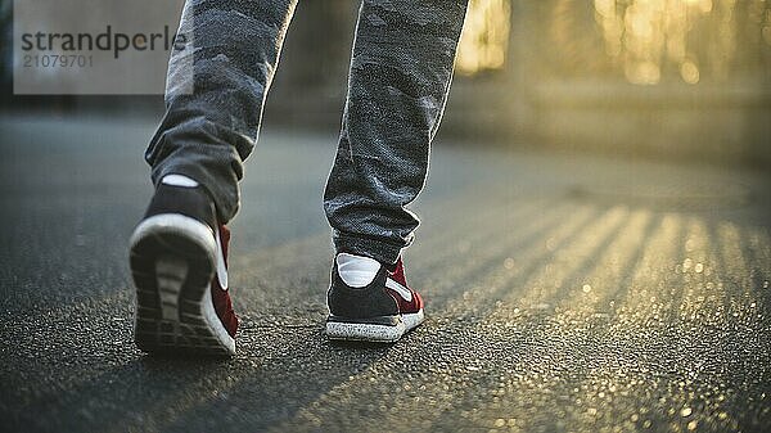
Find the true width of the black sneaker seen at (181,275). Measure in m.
About 0.10 m across.

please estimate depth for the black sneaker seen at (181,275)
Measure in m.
About 1.54 m.

